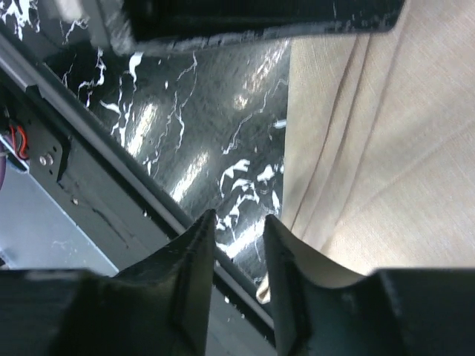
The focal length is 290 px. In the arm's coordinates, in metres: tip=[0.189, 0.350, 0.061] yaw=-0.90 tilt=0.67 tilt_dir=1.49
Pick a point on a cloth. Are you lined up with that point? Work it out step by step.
Cloth: pixel (380, 196)
Spot straight below the gripper: (277, 181)
Gap right in the picture: about 0.061 m
Gap up in the picture: about 0.004 m
Picture right, in the arm's axes = (cos(yaw), sin(yaw)) = (cos(-0.90), sin(-0.90)) = (0.622, -0.783)
Picture up, in the arm's axes = (-sin(yaw), cos(yaw)) = (0.783, 0.622)
Move = gap right * picture right + gap up * picture up = 0.061 * (0.622, -0.783) + 0.004 * (0.783, 0.622) = (0.041, -0.045) m
Target = tip + move = (0.189, 0.350) + (0.041, -0.045) = (0.230, 0.305) m
Distance to move = sqrt(0.041^2 + (-0.045)^2) = 0.061 m
Lined up (within 0.02 m)? 0.061 >= 0.02, so no
